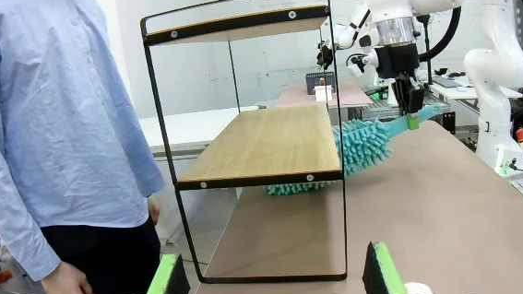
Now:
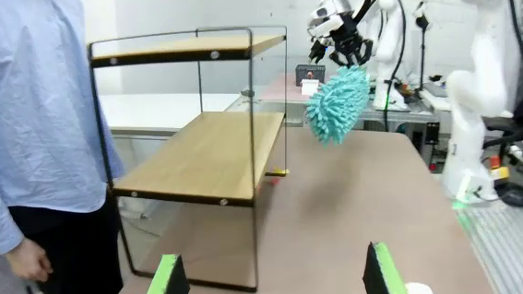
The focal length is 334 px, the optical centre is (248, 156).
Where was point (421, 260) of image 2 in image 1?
[492, 224]
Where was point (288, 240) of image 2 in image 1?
[357, 225]
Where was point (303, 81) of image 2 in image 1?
[316, 88]
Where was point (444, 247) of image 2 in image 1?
[507, 210]
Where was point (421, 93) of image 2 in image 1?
[432, 87]
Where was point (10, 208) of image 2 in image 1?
[43, 229]
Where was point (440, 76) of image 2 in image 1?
[446, 69]
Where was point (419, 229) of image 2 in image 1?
[479, 198]
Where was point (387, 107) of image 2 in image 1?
hidden
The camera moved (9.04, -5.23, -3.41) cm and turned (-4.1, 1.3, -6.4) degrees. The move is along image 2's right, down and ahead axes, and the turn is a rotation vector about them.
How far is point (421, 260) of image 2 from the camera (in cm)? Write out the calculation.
In image 1: (492, 224)
Lens distortion: too large to triangulate
Depth ≈ 50.6 cm
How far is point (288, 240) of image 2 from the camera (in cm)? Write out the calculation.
In image 1: (357, 225)
Lens distortion: too large to triangulate
Depth ≈ 58.6 cm
